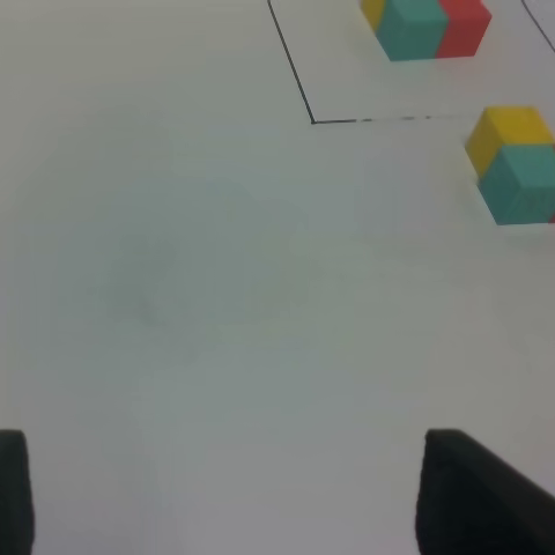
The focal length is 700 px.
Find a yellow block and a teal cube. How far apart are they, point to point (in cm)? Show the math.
Yellow block: at (502, 126), depth ≈ 48.9 cm
Teal cube: at (525, 185), depth ≈ 45.8 cm
Difference across the image ≈ 4.5 cm
Depth difference = 48.9 − 45.8 = 3.1 cm
Total distance = √(difference across the image² + depth difference²) = √(4.5² + 3.1²) = 5.5 cm
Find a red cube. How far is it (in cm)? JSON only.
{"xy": [468, 17], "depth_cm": 56.2}
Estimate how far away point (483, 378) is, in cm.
40.6
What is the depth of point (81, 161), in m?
0.482
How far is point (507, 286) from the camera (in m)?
0.450
